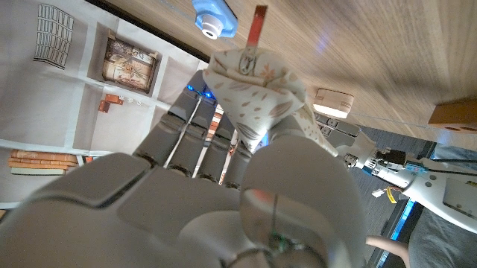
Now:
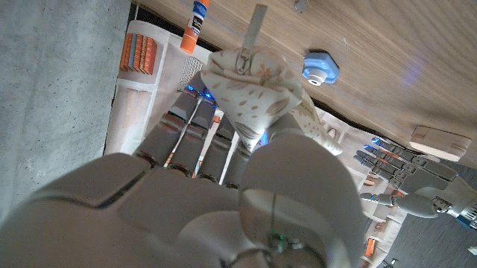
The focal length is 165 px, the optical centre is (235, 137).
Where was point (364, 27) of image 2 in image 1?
out of view
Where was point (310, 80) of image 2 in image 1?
[204, 31]
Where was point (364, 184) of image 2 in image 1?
hidden
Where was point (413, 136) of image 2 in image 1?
[315, 99]
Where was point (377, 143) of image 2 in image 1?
hidden
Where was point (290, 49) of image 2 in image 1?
out of view
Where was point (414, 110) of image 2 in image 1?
[312, 71]
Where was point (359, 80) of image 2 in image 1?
[261, 35]
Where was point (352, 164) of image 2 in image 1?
hidden
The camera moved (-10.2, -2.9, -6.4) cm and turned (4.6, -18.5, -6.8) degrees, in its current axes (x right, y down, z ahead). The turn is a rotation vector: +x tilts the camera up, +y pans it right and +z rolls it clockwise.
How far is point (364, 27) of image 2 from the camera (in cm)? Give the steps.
In image 1: out of view, so can't triangulate
Estimated depth ≈ 22.3 cm
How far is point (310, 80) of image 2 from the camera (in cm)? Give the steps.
In image 1: (204, 31)
Lens distortion: small, but non-square pixels can throw off triangulation
Estimated depth ≈ 35.9 cm
